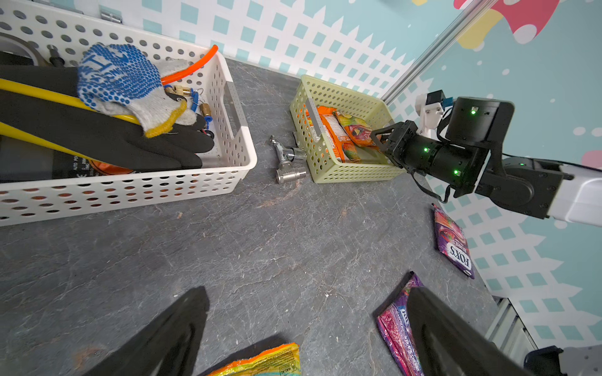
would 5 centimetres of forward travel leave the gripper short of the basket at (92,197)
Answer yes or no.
yes
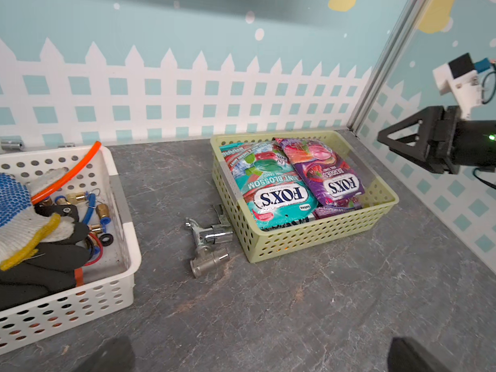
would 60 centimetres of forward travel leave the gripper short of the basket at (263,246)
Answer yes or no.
no
